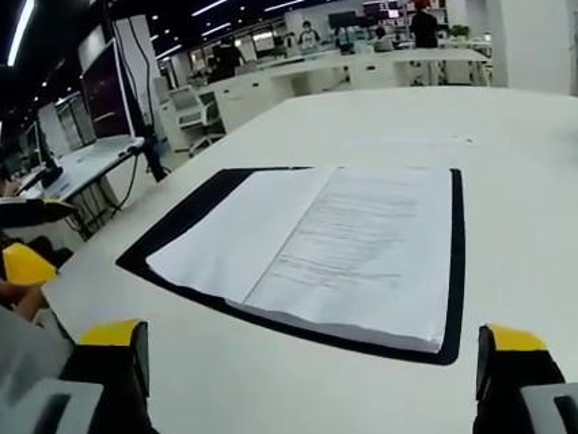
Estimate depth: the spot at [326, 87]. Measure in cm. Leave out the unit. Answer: 374.8
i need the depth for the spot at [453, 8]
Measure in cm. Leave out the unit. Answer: 423.9
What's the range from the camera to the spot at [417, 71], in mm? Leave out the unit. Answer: 3752
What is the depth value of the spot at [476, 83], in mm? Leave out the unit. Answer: 3407
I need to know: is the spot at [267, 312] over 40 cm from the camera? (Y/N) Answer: N.
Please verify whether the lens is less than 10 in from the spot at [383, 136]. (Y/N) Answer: N.
